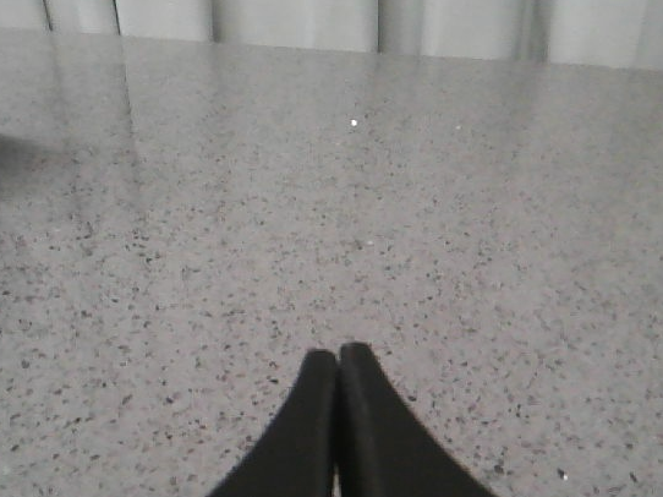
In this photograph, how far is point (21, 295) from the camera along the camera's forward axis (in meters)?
0.240

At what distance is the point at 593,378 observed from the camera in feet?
0.686

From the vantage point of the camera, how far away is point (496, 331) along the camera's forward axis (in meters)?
0.230

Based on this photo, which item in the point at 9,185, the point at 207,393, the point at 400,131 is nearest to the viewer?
the point at 207,393

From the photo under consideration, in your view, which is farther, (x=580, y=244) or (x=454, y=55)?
(x=454, y=55)

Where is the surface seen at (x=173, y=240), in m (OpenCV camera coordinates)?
(-0.073, -0.004, 0.278)

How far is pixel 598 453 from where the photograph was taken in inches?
7.19

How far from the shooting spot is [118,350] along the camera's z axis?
21.5 cm

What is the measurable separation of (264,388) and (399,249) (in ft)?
0.342

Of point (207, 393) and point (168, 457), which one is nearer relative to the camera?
point (168, 457)

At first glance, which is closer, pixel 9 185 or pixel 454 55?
pixel 9 185

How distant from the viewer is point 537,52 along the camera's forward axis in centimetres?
56.8

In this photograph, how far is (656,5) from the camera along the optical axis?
0.531 meters

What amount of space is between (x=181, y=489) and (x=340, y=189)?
0.636 feet

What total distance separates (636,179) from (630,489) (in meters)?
0.229

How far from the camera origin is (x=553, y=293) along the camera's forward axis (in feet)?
0.826

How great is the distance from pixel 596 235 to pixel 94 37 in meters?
0.518

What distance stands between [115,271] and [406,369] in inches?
5.12

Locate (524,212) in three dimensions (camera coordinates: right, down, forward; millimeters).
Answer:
(101, -19, 312)

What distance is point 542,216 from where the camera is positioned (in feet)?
1.012

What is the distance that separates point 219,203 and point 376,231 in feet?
0.273

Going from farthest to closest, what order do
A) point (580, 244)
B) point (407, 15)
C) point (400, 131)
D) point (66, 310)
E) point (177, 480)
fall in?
point (407, 15), point (400, 131), point (580, 244), point (66, 310), point (177, 480)

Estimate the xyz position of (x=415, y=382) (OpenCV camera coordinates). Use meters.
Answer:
(0.029, 0.045, 0.205)
